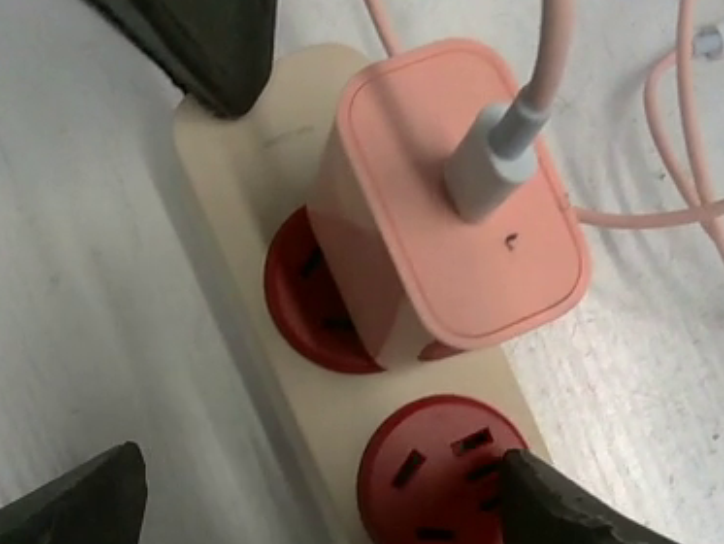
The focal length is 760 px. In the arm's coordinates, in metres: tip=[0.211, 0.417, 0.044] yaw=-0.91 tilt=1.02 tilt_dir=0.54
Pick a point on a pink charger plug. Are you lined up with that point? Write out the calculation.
Pink charger plug: pixel (435, 284)
Spot straight below the gripper: (319, 467)
Error right in the picture ≈ 0.008 m
Error up in the picture ≈ 0.024 m
Picture right, in the arm's axes = (cos(yaw), sin(yaw)) = (cos(-0.91), sin(-0.91)) = (0.614, -0.790)
Picture up, in the arm's axes = (-sin(yaw), cos(yaw)) = (0.790, 0.614)
Move = error right × picture right + error up × picture up = 0.008 × (0.614, -0.790) + 0.024 × (0.790, 0.614) = (0.024, 0.008) m
Goal = tip + move = (0.211, 0.417) + (0.024, 0.008) = (0.235, 0.425) m
Distance to move = √(0.024² + 0.008²) = 0.025 m
Lined up (within 0.02 m)? 0.025 ≥ 0.02, so no
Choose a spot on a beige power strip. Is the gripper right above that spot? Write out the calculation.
Beige power strip: pixel (249, 168)
Spot straight below the gripper: (319, 467)
Error right in the picture ≈ -0.015 m
Error up in the picture ≈ 0.057 m
Picture right, in the arm's axes = (cos(yaw), sin(yaw)) = (cos(-0.91), sin(-0.91)) = (0.614, -0.790)
Picture up, in the arm's axes = (-sin(yaw), cos(yaw)) = (0.790, 0.614)
Move = error right × picture right + error up × picture up = -0.015 × (0.614, -0.790) + 0.057 × (0.790, 0.614) = (0.036, 0.047) m
Goal = tip + move = (0.211, 0.417) + (0.036, 0.047) = (0.247, 0.464) m
Distance to move = √(0.036² + 0.047²) = 0.059 m
Lined up (within 0.02 m)? 0.059 ≥ 0.02, so no
